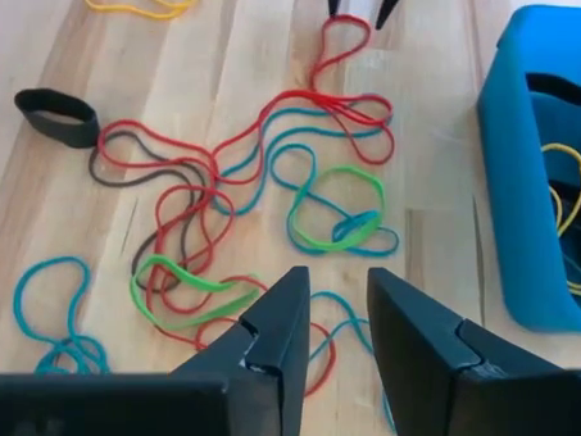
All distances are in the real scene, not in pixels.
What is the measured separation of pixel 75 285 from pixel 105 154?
3.30 inches

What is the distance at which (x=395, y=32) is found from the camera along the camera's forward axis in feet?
1.030

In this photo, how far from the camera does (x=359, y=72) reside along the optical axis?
0.299m

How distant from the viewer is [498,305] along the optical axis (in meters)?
0.235

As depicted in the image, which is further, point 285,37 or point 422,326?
point 285,37

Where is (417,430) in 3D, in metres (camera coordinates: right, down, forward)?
(0.023, 0.039, 0.074)

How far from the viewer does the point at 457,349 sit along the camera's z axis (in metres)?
0.063

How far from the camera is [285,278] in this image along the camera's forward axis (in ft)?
0.316

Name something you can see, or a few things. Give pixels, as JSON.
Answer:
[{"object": "green band", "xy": [336, 209]}]

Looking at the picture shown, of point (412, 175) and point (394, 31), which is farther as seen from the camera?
point (394, 31)

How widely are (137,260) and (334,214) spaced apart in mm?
119

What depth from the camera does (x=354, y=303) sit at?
0.773 ft

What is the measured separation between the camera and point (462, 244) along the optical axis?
9.82 inches

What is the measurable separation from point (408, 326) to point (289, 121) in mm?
224

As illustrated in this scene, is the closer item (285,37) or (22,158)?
(22,158)

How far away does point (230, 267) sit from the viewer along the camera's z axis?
0.243m

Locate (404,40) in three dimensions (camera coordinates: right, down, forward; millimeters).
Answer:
(87, -134, 311)

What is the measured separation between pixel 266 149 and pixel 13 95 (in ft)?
0.580
